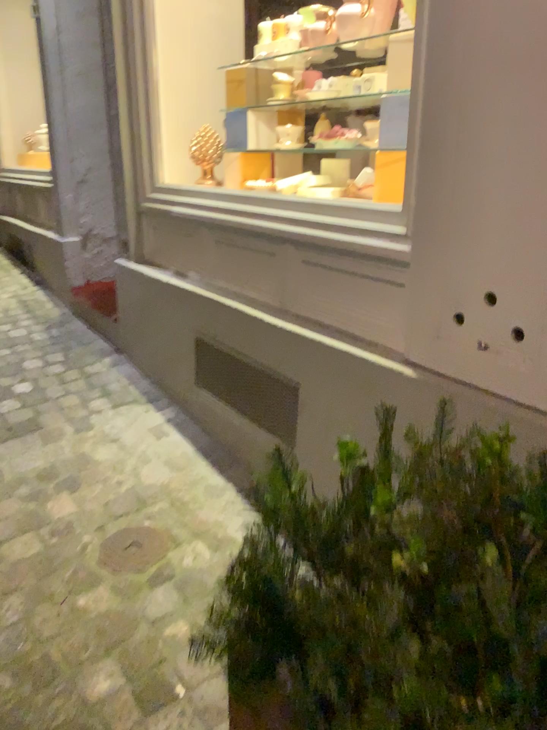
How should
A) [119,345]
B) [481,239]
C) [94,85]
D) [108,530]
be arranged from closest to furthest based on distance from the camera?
[481,239] → [108,530] → [119,345] → [94,85]

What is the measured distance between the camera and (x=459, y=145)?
1.22m

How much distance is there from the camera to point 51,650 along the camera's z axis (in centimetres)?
144

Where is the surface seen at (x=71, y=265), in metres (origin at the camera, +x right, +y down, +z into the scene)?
(-1.14, -0.52, 3.43)

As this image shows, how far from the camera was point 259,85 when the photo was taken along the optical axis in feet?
7.55

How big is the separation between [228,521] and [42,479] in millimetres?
678

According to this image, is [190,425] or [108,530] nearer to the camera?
[108,530]

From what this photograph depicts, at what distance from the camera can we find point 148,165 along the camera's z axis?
253 cm

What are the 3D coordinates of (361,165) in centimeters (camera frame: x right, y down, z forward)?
(28, -60, 190)

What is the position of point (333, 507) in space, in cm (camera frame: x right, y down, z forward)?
(9, 22, 90)

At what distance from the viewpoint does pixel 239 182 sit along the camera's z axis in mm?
2414

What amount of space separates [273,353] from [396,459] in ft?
2.96

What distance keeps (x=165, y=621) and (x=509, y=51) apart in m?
1.45

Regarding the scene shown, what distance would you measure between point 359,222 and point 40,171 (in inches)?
125

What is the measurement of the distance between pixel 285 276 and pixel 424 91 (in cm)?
71

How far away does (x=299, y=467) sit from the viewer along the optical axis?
5.96 ft

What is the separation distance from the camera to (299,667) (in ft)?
2.58

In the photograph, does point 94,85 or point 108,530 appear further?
point 94,85

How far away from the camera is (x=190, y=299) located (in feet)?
7.27

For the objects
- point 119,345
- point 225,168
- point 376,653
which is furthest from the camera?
point 119,345

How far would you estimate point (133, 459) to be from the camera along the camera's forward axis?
2.15 m

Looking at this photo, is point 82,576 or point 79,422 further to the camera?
point 79,422

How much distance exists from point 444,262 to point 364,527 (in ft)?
2.12
